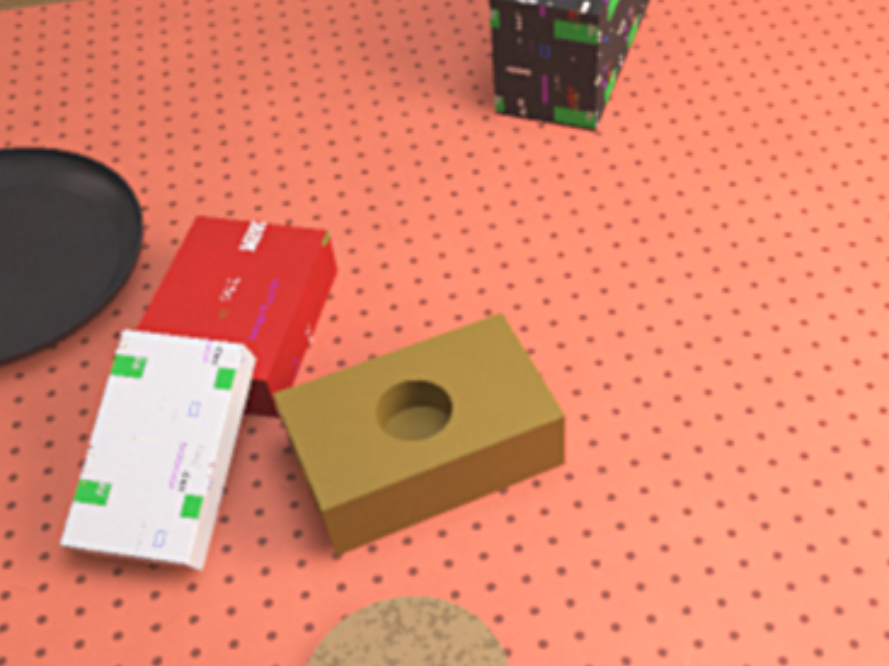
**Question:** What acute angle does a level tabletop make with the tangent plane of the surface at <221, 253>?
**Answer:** 0 degrees

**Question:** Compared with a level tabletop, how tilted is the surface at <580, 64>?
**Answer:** 90 degrees

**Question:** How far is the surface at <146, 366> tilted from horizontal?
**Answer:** 19 degrees

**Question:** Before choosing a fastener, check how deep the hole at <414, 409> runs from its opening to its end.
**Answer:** 2.1 centimeters

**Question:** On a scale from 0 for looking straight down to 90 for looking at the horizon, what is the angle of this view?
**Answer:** 42 degrees

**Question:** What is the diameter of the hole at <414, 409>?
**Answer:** 3.5 centimeters

